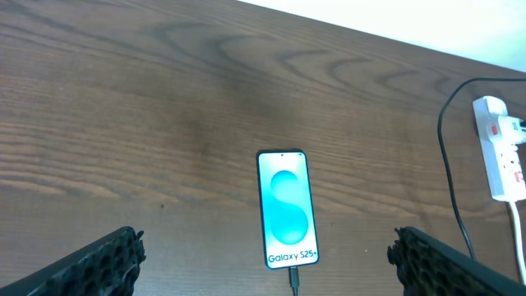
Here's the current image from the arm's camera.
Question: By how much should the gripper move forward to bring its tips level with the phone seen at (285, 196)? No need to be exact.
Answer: To be level with the phone seen at (285, 196), the gripper must still advance 24 centimeters.

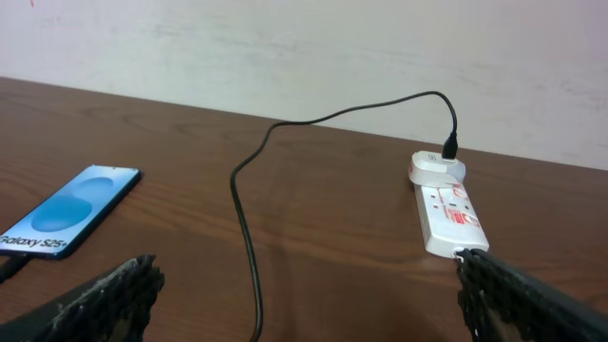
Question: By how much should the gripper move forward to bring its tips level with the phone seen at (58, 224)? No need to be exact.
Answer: To be level with the phone seen at (58, 224), the gripper must still advance 19 centimeters.

